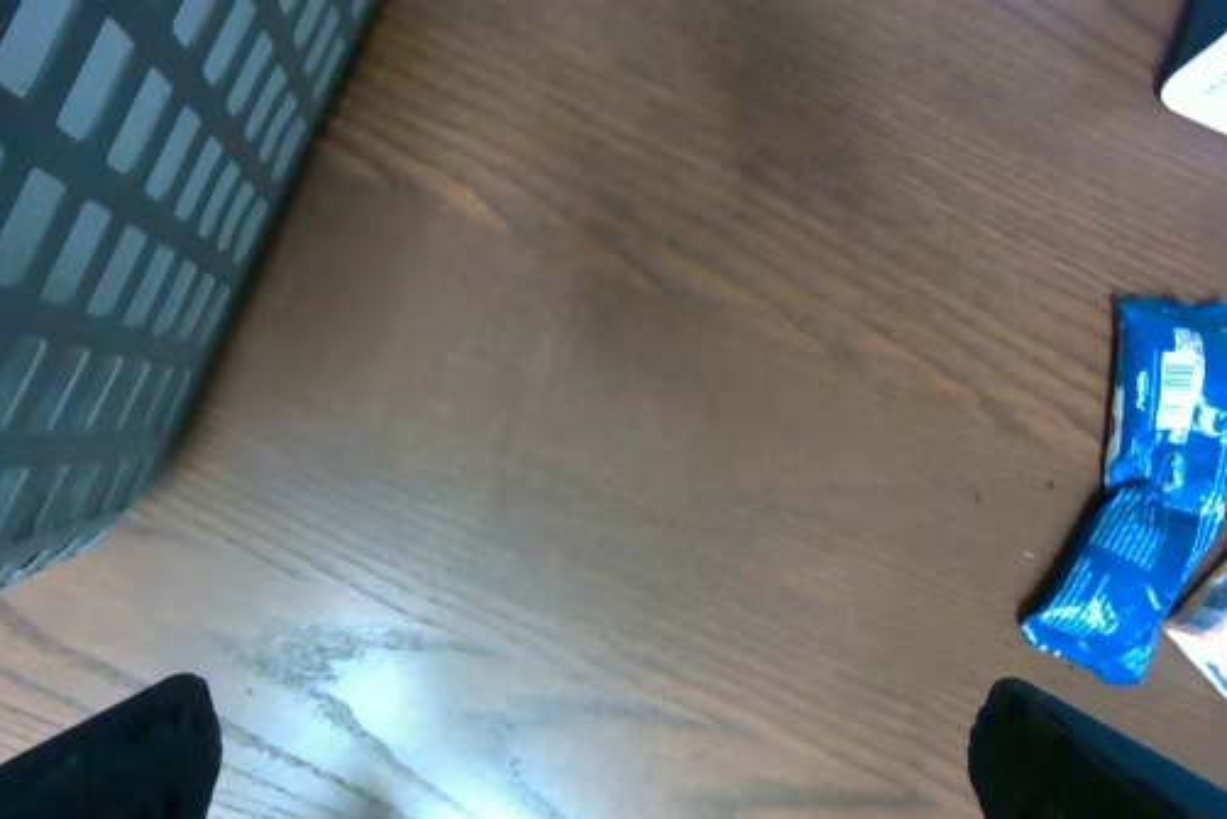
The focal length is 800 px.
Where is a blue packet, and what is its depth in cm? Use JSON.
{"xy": [1157, 521], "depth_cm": 36.7}
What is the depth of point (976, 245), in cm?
38.7
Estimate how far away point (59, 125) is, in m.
0.168
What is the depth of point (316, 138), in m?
0.360
